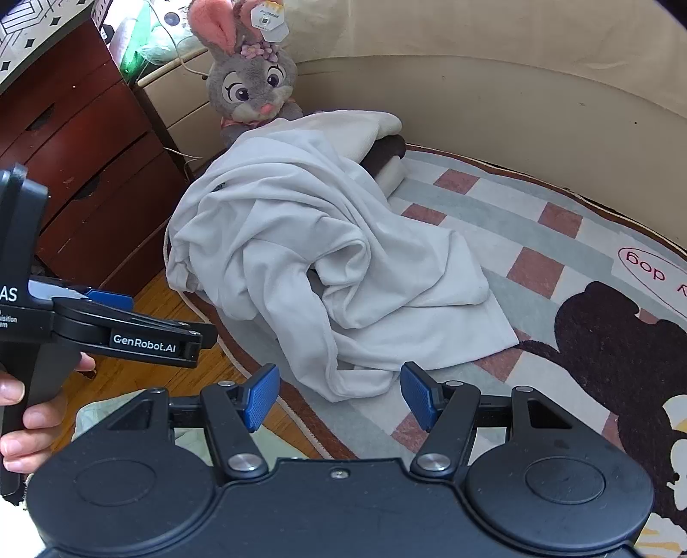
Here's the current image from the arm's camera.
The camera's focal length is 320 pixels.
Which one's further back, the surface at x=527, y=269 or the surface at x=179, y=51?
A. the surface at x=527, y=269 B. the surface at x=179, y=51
B.
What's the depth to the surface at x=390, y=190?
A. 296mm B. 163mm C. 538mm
C.
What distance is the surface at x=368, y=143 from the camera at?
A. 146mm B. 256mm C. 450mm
C.
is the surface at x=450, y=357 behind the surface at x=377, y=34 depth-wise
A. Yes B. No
B.
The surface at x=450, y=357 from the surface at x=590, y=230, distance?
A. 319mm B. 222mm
A.
